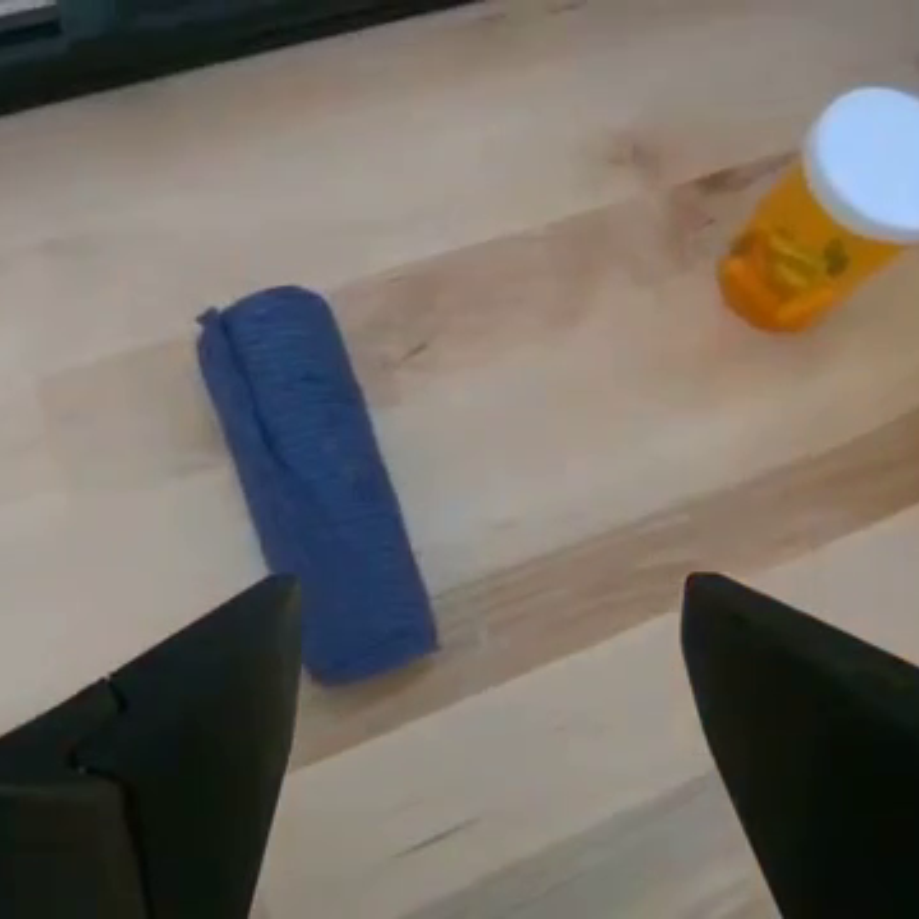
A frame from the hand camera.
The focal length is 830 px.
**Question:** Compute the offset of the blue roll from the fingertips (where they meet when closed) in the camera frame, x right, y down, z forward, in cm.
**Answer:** -5.1, -4.4, 11.4

